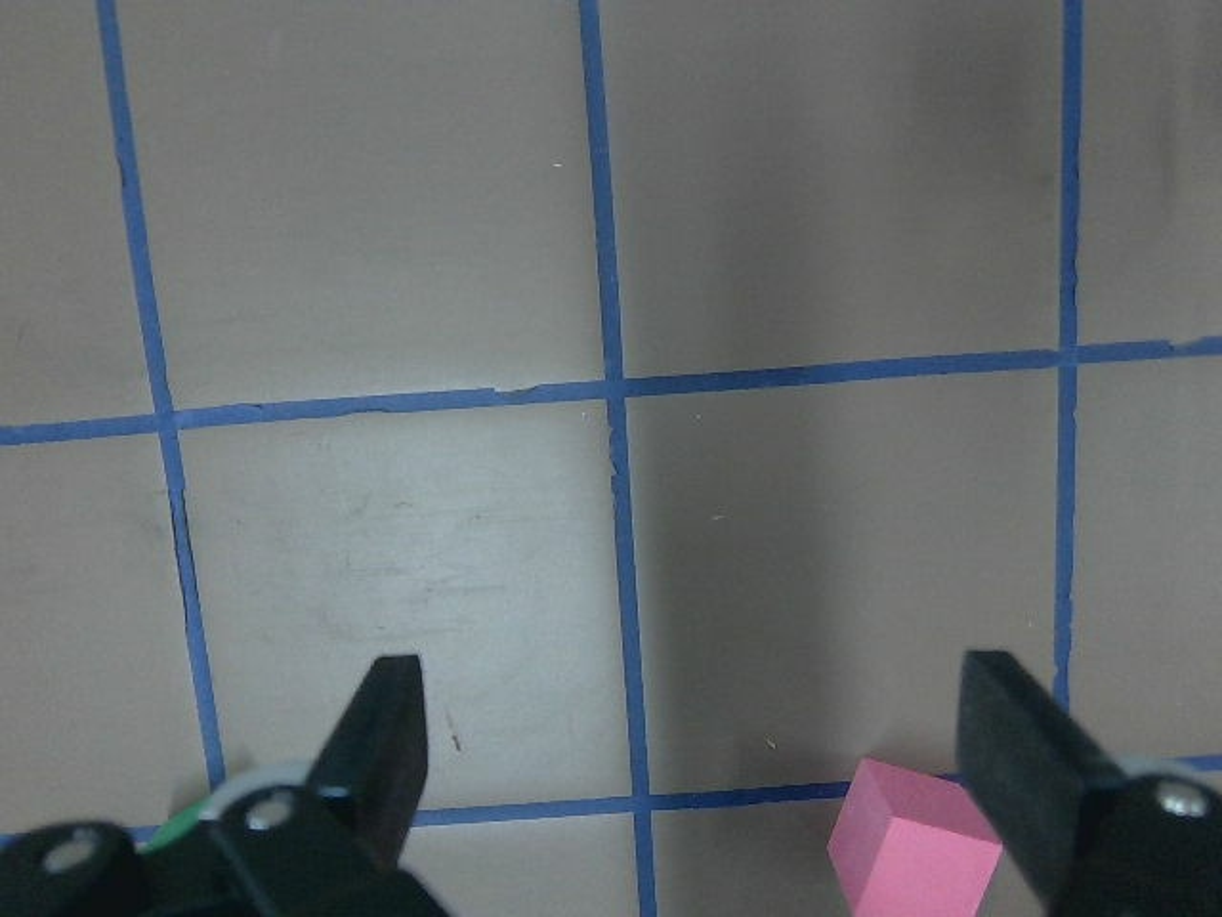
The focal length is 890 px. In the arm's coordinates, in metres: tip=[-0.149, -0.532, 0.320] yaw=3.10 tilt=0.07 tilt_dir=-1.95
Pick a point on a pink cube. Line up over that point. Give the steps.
Pink cube: pixel (915, 841)
Where the gripper would land: (647, 446)
Error right in the picture: about 0.130 m
Error up in the picture: about -0.194 m
Picture right, in the arm's axes = (cos(yaw), sin(yaw)) = (cos(3.10), sin(3.10)) = (-0.999, 0.042)
Picture up, in the arm's axes = (-sin(yaw), cos(yaw)) = (-0.042, -0.999)
Move = error right * picture right + error up * picture up = 0.130 * (-0.999, 0.042) + (-0.194) * (-0.042, -0.999) = (-0.122, 0.199) m
Goal = tip + move = (-0.149, -0.532) + (-0.122, 0.199) = (-0.271, -0.333) m
Distance to move = sqrt((-0.122)^2 + 0.199^2) = 0.233 m
Already lined up (within 0.02 m)? 0.233 >= 0.02, so no
